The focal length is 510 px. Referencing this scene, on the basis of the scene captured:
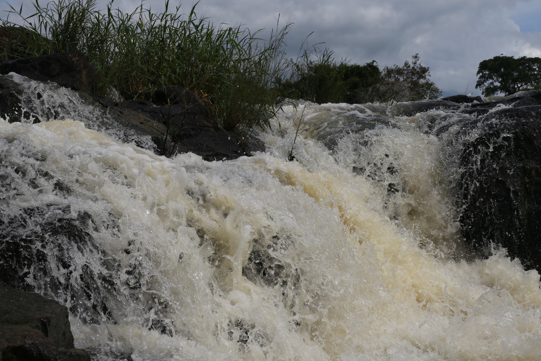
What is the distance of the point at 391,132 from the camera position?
217 inches

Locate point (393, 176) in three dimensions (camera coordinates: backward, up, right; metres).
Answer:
(-5.04, 0.04, 1.22)

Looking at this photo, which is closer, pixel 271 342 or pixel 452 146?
pixel 271 342

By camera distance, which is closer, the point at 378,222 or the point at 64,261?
the point at 64,261

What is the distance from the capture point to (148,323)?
261 cm

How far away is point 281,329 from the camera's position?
2.81m

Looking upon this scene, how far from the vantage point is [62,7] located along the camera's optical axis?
18.9ft

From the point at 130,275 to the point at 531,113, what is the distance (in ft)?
13.5

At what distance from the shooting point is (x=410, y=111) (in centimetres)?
748

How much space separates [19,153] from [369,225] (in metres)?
2.61

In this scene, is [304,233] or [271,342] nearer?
[271,342]

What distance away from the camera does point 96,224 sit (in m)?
2.76

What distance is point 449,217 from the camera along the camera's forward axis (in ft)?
15.6

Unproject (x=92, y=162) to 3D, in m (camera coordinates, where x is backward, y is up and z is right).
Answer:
(-3.28, 0.12, -1.12)

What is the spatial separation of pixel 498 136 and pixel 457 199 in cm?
74

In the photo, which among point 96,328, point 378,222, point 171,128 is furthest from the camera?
point 171,128

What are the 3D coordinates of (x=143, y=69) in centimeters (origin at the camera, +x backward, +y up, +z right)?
(-600, 129, -147)

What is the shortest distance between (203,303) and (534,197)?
3.42m

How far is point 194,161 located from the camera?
4.13m

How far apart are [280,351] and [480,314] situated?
1.46 meters

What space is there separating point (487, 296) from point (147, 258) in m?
2.57

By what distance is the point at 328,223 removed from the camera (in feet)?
11.7

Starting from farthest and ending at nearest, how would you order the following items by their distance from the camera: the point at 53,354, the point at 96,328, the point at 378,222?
the point at 378,222 > the point at 96,328 > the point at 53,354
